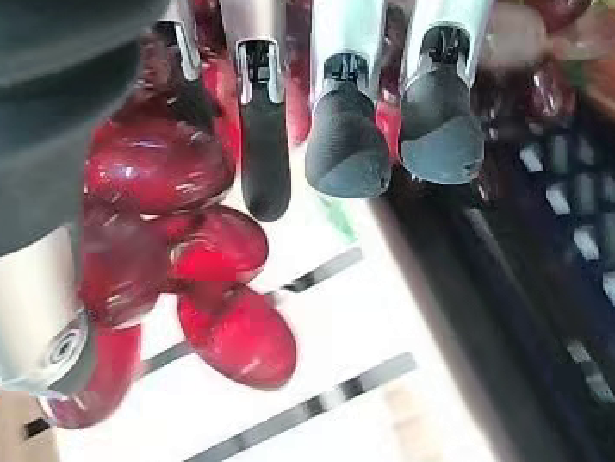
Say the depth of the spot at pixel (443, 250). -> 227 mm
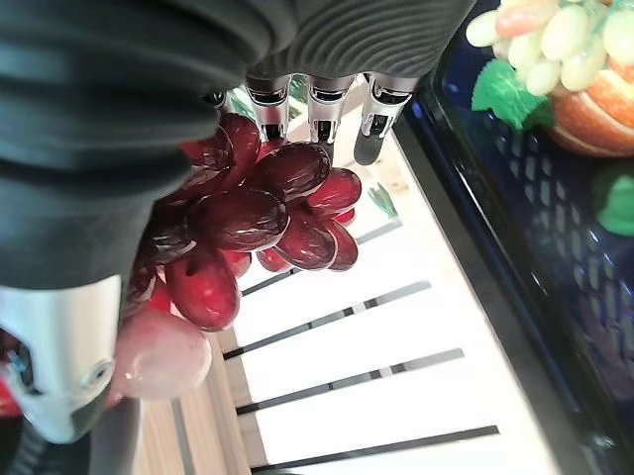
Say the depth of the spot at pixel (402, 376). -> 339 mm
